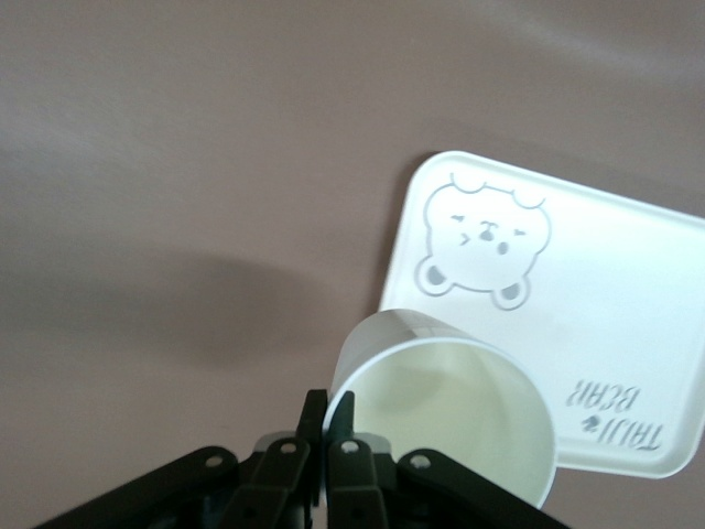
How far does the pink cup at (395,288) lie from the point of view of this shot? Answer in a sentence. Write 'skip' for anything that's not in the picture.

skip

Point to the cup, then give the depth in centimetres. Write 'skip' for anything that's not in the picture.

(451,409), 20cm

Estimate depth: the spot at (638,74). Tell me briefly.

Estimated at 31cm.

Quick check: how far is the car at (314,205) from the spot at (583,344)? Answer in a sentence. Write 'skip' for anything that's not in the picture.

skip

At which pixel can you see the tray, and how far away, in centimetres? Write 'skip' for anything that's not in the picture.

(616,331), 34cm

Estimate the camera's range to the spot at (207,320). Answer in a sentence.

I'd estimate 29cm.

